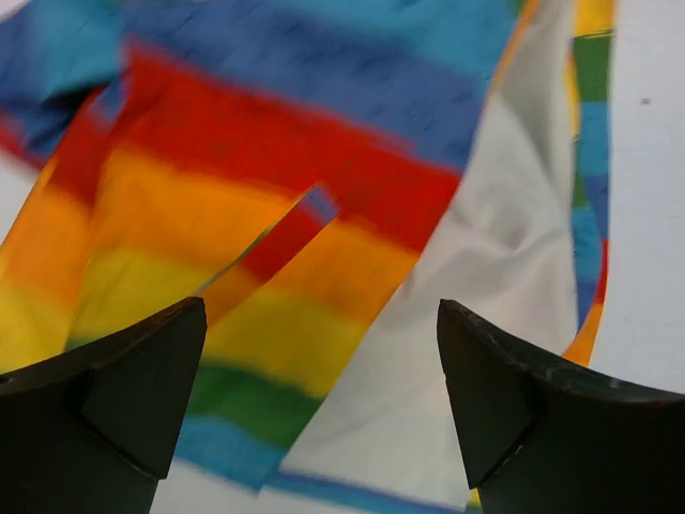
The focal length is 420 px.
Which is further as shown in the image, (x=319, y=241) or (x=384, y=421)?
(x=384, y=421)

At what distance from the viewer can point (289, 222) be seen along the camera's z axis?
0.269 metres

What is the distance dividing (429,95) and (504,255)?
0.385ft

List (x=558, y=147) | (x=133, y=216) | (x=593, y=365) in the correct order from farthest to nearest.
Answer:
(x=593, y=365), (x=558, y=147), (x=133, y=216)

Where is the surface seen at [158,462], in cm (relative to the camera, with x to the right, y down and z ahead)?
(-4.7, 5.4, 11.2)

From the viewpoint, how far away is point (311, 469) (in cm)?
32.8

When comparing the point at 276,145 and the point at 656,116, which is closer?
the point at 276,145

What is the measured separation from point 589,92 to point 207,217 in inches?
11.85

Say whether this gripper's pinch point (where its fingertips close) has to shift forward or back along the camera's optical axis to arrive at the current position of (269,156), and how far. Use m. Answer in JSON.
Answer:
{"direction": "forward", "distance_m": 0.105}

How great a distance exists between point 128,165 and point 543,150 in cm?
27.4

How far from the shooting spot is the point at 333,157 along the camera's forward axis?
257 mm

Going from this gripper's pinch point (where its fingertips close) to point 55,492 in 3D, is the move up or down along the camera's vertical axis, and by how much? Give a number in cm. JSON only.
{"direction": "down", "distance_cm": 2.5}

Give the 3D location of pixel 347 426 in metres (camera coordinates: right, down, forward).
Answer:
(0.010, 0.129, 0.327)

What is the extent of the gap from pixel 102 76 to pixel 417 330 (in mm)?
264

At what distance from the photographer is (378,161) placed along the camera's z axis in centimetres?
25.8

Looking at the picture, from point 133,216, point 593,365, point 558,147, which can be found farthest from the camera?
point 593,365

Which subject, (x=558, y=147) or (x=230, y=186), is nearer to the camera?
(x=230, y=186)

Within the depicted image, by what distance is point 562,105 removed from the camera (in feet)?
0.967

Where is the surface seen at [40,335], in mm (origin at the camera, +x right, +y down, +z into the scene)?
(-180, 45, 254)

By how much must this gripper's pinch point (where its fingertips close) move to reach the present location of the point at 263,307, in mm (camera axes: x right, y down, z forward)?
(-42, 14, 131)

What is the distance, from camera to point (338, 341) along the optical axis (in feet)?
0.936

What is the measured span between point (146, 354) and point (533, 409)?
0.290 ft

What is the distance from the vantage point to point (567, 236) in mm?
303

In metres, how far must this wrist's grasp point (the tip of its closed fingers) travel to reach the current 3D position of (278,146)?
0.137

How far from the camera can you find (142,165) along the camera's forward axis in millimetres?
240

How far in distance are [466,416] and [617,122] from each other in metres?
0.329

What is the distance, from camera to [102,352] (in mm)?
93
